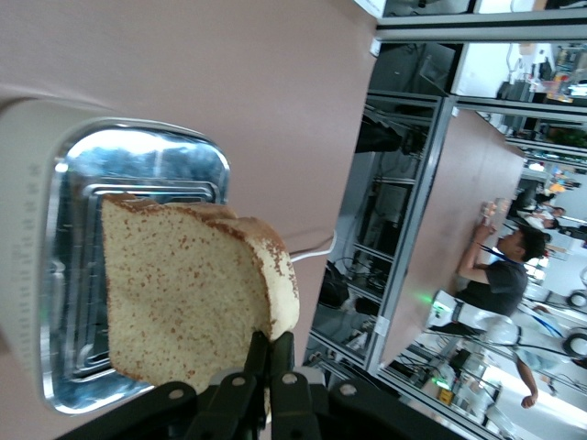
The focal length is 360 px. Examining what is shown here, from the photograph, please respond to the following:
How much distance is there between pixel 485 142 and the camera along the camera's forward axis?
5.870ft

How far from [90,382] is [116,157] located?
18.6 cm

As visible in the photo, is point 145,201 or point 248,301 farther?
point 145,201

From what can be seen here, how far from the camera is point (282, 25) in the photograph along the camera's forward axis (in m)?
0.563

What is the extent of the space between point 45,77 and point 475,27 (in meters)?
0.673

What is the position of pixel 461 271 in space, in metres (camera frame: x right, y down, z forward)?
(1.052, 0.319, 2.237)

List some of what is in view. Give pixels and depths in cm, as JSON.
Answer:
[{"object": "bread", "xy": [188, 293], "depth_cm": 17.9}]

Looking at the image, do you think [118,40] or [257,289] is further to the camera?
[118,40]

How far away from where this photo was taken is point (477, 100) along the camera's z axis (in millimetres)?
1287

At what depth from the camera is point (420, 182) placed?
1.354m

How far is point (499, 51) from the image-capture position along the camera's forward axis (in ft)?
4.968

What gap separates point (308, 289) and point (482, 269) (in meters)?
1.725

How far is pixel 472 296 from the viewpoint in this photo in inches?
87.86

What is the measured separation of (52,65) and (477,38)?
67.3cm

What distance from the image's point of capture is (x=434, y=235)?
5.188 feet

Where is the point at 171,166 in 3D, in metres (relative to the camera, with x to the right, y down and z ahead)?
(-0.099, -0.044, 0.281)

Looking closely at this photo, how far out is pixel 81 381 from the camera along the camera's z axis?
0.281 m
